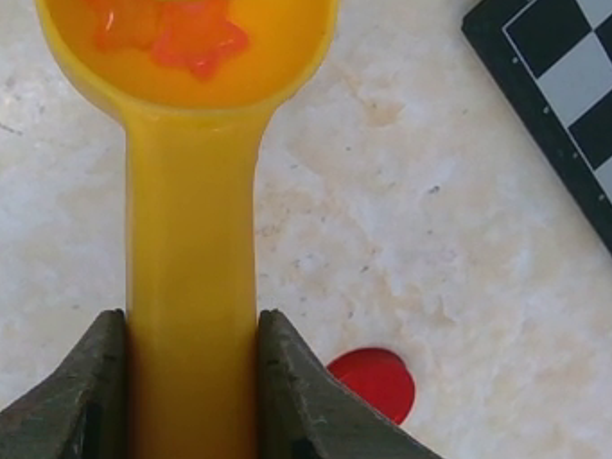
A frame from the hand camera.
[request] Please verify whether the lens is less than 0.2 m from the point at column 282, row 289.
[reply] nope
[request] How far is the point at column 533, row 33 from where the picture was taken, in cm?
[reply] 37.6 cm
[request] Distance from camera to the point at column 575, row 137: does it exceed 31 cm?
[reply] yep
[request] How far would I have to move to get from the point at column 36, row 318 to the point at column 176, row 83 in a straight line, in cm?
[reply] 27.1 cm
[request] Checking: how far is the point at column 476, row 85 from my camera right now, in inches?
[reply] 15.8 in
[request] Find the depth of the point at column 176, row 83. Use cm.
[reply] 13.3 cm
